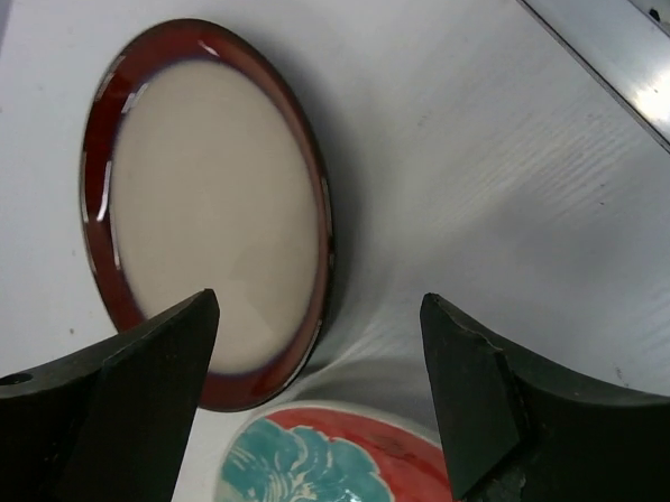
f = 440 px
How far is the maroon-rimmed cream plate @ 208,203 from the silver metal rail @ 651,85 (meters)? ~0.206 meters
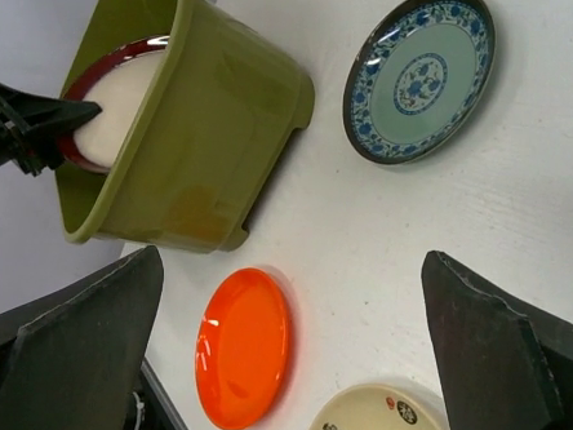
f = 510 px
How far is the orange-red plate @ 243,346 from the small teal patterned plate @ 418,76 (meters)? ~0.301 meters
